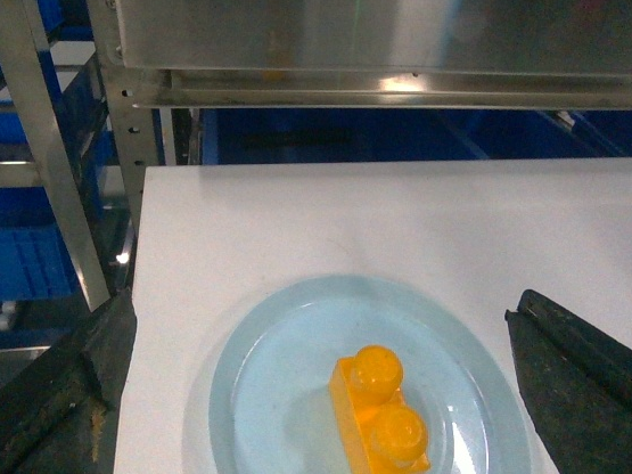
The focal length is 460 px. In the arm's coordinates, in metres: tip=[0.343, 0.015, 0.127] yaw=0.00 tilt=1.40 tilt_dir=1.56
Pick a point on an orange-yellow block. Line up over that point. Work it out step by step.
Orange-yellow block: pixel (384, 425)
Going straight down, the gripper lands: below the image
Error right in the image ≈ 0.049 m
Error up in the image ≈ 0.037 m
Image right, in the arm's axes = (cos(yaw), sin(yaw)) = (cos(0.00), sin(0.00)) = (1.000, 0.000)
Image up, in the arm's axes = (-sin(yaw), cos(yaw)) = (0.000, 1.000)
Move = error right * image right + error up * image up = 0.049 * (1.000, 0.000) + 0.037 * (0.000, 1.000) = (0.049, 0.037) m
New position = tip + move = (0.343, 0.015) + (0.049, 0.037) = (0.392, 0.052) m
Length of the move = sqrt(0.049^2 + 0.037^2) = 0.061 m
Lined up before moving (within 0.02 m)? 0.061 >= 0.02, so no
